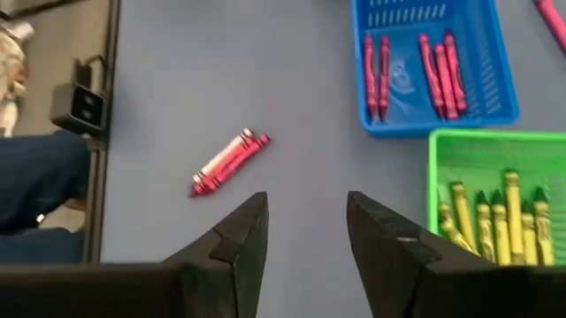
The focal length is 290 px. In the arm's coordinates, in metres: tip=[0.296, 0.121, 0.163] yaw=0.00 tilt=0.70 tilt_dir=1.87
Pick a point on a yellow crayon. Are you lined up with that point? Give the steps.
Yellow crayon: at (461, 200)
Spot straight below the gripper: (337, 230)
Gap right in the picture ≈ 0.106 m
Gap up in the picture ≈ 0.024 m
Picture right, in the arm's axes = (cos(yaw), sin(yaw)) = (cos(0.00), sin(0.00)) = (1.000, 0.000)
Picture up, in the arm's axes = (-sin(yaw), cos(yaw)) = (0.000, 1.000)
Move = gap right × picture right + gap up × picture up = 0.106 × (1.000, 0.000) + 0.024 × (0.000, 1.000) = (0.106, 0.024) m
Target = tip + move = (0.296, 0.121) + (0.106, 0.024) = (0.402, 0.145) m
Distance to move = √(0.106² + 0.024²) = 0.109 m
Lined up (within 0.02 m)? 0.109 ≥ 0.02, so no
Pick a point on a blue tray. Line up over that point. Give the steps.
Blue tray: at (400, 18)
Spot straight below the gripper: (337, 230)
Gap right in the picture ≈ 0.077 m
Gap up in the picture ≈ 0.211 m
Picture right, in the arm's axes = (cos(yaw), sin(yaw)) = (cos(0.00), sin(0.00)) = (1.000, 0.000)
Picture up, in the arm's axes = (-sin(yaw), cos(yaw)) = (0.000, 1.000)
Move = gap right × picture right + gap up × picture up = 0.077 × (1.000, 0.000) + 0.211 × (0.000, 1.000) = (0.077, 0.211) m
Target = tip + move = (0.296, 0.121) + (0.077, 0.211) = (0.373, 0.332) m
Distance to move = √(0.077² + 0.211²) = 0.225 m
Lined up before the move (within 0.02 m)? 0.225 ≥ 0.02, so no
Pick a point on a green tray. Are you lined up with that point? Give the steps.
Green tray: at (472, 155)
Spot straight below the gripper: (337, 230)
Gap right in the picture ≈ 0.114 m
Gap up in the picture ≈ 0.057 m
Picture right, in the arm's axes = (cos(yaw), sin(yaw)) = (cos(0.00), sin(0.00)) = (1.000, 0.000)
Picture up, in the arm's axes = (-sin(yaw), cos(yaw)) = (0.000, 1.000)
Move = gap right × picture right + gap up × picture up = 0.114 × (1.000, 0.000) + 0.057 × (0.000, 1.000) = (0.114, 0.057) m
Target = tip + move = (0.296, 0.121) + (0.114, 0.057) = (0.410, 0.178) m
Distance to move = √(0.114² + 0.057²) = 0.127 m
Lined up (within 0.02 m)? 0.127 ≥ 0.02, so no
